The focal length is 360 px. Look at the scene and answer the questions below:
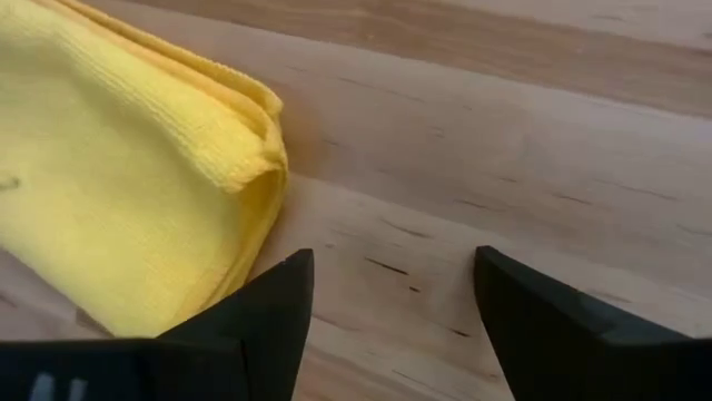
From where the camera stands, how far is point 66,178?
137 mm

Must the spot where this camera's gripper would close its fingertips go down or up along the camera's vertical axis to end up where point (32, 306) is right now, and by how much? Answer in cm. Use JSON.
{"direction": "down", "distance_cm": 2.6}

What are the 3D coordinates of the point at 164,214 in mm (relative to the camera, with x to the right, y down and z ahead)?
(-70, 4, 127)

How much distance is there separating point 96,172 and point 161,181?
30mm

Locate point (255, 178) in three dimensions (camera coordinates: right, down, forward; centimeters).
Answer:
(-3.4, -0.8, 11.3)

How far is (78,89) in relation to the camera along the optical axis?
0.126 meters

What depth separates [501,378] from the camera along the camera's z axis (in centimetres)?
10.6

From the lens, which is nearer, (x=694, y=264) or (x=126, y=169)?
(x=694, y=264)

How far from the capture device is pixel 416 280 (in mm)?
109

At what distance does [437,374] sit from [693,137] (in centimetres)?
9.3

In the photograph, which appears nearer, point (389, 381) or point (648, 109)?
point (648, 109)

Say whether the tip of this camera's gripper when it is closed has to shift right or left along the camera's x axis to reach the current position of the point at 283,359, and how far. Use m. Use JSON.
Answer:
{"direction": "left", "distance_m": 0.028}

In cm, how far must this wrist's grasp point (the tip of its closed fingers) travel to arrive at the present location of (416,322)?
1.9

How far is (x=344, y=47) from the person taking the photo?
10.8 centimetres

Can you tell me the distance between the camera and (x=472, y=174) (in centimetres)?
10.2

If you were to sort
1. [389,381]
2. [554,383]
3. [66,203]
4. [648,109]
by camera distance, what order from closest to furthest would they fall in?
[554,383], [648,109], [389,381], [66,203]

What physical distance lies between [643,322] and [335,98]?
3.59 inches

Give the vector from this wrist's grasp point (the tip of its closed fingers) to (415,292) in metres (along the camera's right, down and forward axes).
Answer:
(0.005, 0.008, 0.001)

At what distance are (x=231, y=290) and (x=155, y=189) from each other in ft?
0.147

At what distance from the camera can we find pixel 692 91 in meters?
0.087

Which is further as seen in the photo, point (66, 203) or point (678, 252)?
point (66, 203)

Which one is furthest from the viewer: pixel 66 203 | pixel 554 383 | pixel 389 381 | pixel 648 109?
pixel 66 203

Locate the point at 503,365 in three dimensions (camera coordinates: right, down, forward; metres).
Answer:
(0.034, 0.040, 0.088)

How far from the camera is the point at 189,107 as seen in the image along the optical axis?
10.9 cm

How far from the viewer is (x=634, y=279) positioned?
9.4cm

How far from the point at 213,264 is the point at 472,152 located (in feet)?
0.300

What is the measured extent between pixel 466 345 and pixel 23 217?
0.172 metres
